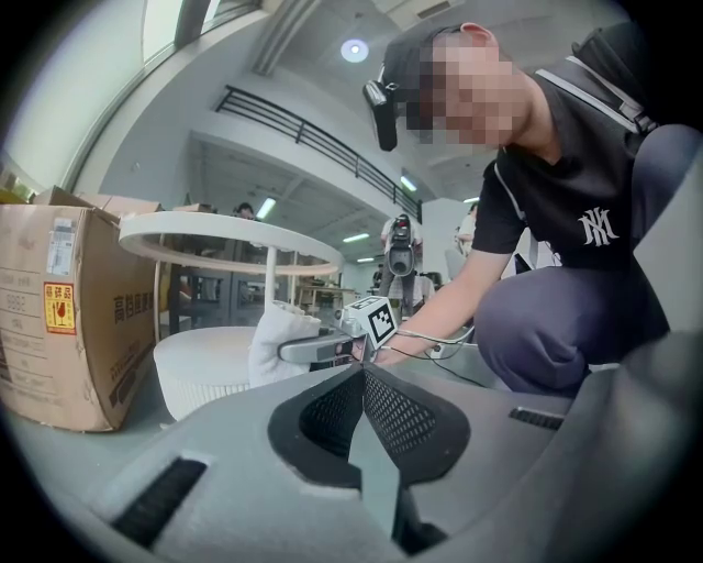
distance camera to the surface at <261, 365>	187mm
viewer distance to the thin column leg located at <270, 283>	214mm
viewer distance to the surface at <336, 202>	4234mm
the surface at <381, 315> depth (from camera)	277mm
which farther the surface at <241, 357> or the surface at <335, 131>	The surface at <335, 131>
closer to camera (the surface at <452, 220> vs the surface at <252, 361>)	The surface at <252, 361>
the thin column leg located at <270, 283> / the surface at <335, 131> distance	4828mm
